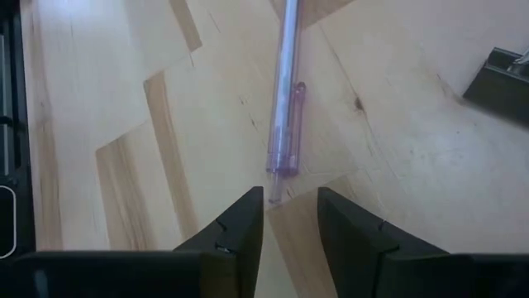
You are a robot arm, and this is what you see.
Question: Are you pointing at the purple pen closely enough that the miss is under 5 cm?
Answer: Yes

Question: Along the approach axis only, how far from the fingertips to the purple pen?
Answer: 3.1 cm

